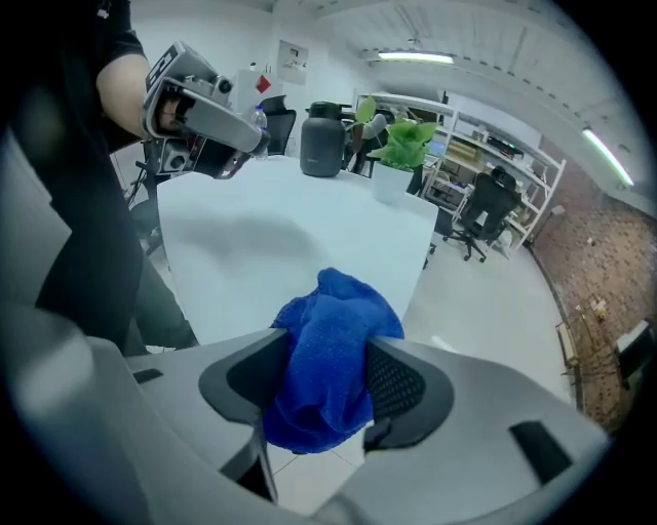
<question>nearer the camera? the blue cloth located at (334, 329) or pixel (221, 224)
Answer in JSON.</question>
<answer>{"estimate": "blue cloth located at (334, 329)"}</answer>
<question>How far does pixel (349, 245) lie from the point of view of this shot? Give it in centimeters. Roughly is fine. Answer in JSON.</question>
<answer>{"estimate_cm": 22}</answer>
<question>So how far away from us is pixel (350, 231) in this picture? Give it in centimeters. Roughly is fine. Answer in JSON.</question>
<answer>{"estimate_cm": 25}</answer>
